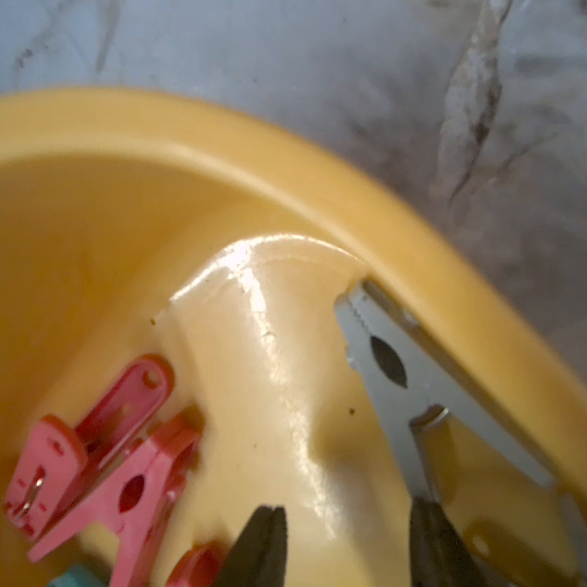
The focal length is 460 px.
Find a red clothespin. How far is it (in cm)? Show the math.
Location: (65, 458)
Edge pixels: (8, 517), (150, 355)
Apparent size = √((150 - 8)² + (517 - 355)²) = 215 px
Actual size ≈ 5.3 cm
Depth = focal length · actual size / apparent size = 460 · 5.3 / 215 = 11.3 cm
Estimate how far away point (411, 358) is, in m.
0.09
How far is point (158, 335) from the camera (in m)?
0.11
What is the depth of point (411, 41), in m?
0.10
